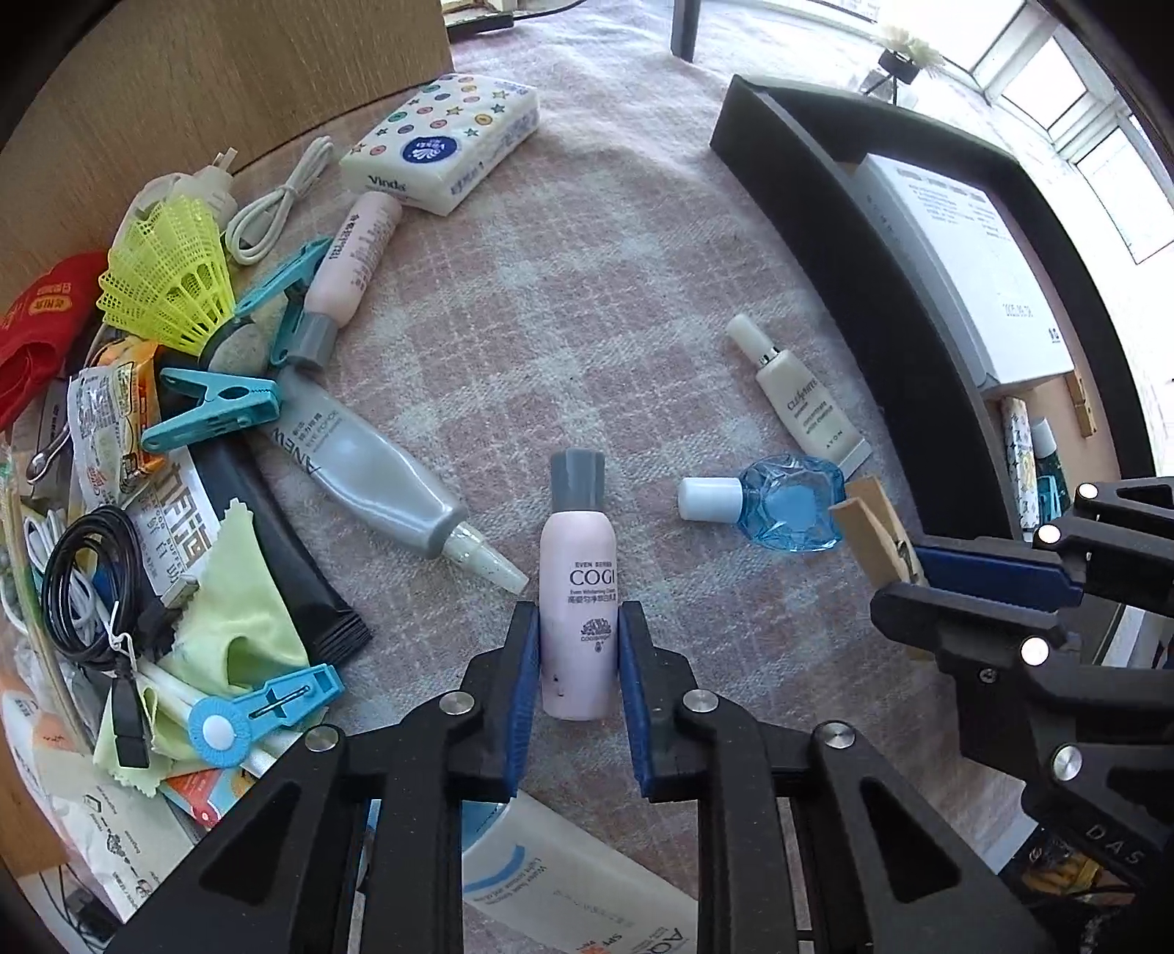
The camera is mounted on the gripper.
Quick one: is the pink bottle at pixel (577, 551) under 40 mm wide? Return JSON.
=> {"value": true}
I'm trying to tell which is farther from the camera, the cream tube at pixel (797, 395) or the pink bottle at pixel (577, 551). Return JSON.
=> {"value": "cream tube"}
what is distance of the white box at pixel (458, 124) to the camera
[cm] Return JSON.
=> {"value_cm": 13.1}
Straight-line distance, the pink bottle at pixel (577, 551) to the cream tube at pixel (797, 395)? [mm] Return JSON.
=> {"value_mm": 94}
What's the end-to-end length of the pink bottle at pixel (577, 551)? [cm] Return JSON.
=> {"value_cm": 7.6}
